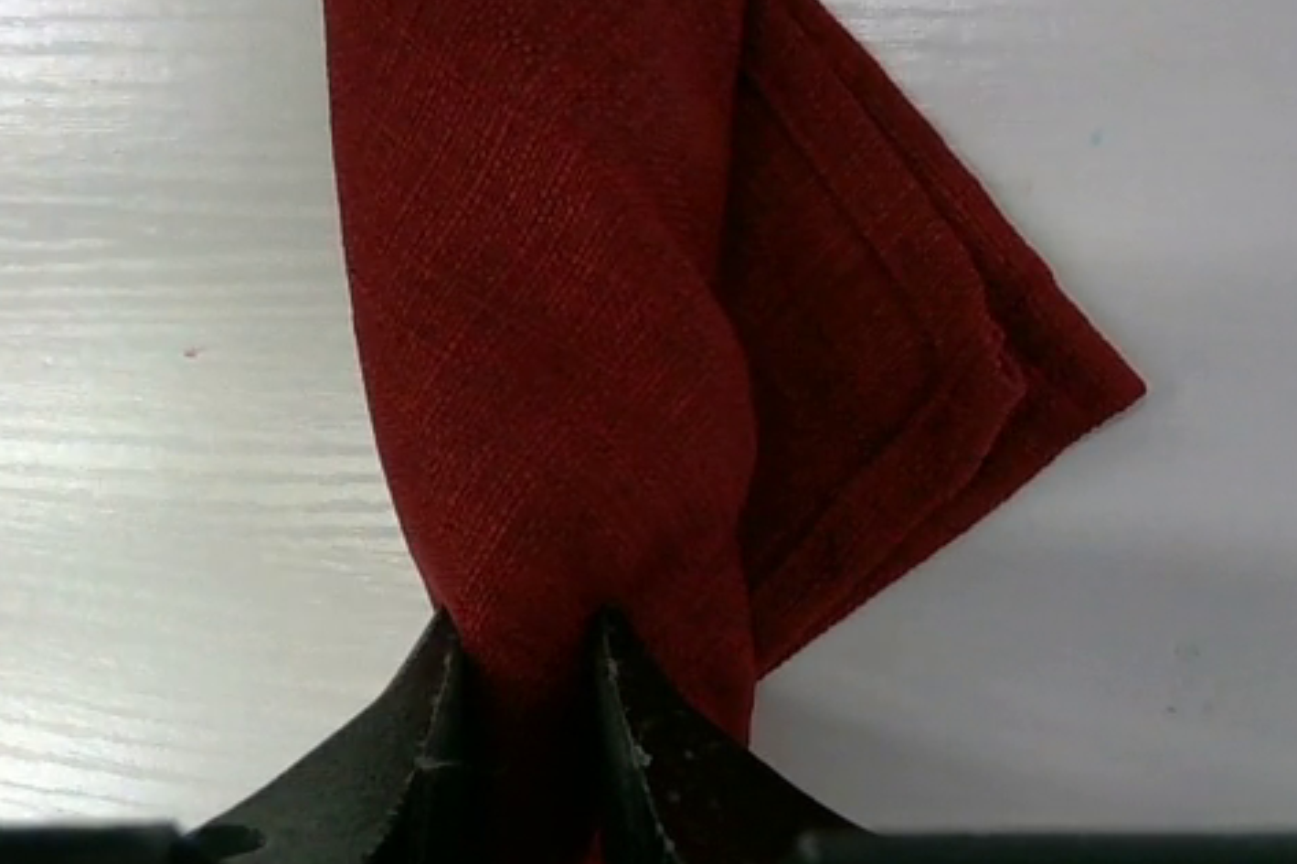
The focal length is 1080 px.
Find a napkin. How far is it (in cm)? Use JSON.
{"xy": [711, 346], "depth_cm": 13.3}
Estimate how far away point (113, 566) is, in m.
0.196
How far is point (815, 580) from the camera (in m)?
0.150
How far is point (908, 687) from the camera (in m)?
0.150
